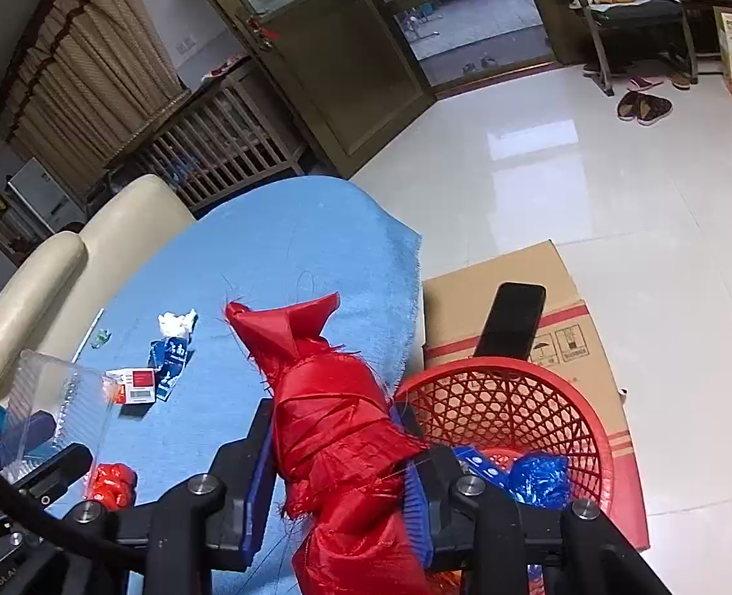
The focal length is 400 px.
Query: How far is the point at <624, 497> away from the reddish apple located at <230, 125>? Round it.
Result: Not in the image
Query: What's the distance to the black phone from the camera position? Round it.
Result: 0.50 m
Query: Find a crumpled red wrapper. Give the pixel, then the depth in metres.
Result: <113, 485>, 0.33 m
